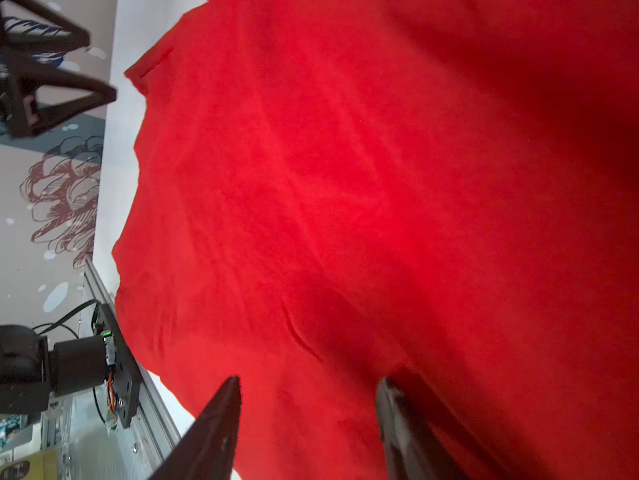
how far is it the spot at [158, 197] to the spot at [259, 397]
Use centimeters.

18.8

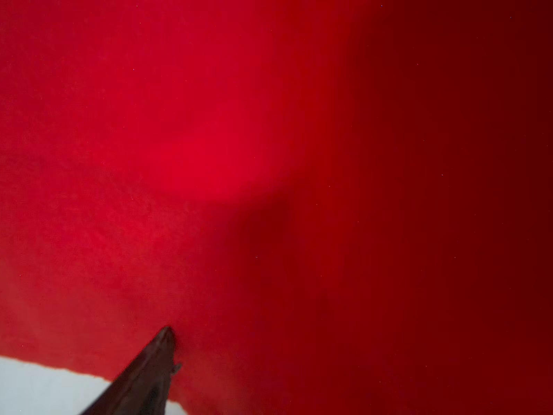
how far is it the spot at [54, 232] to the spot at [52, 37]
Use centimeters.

6.4

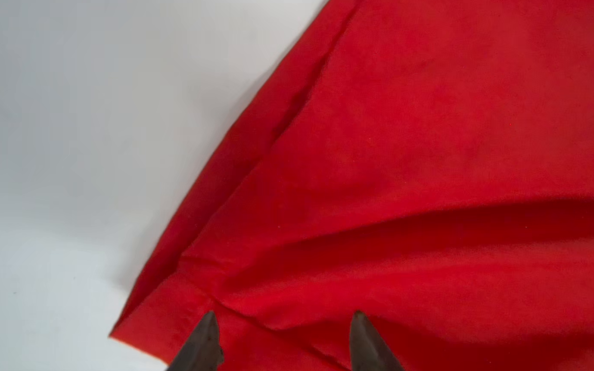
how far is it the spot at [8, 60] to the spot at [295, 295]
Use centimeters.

17.2

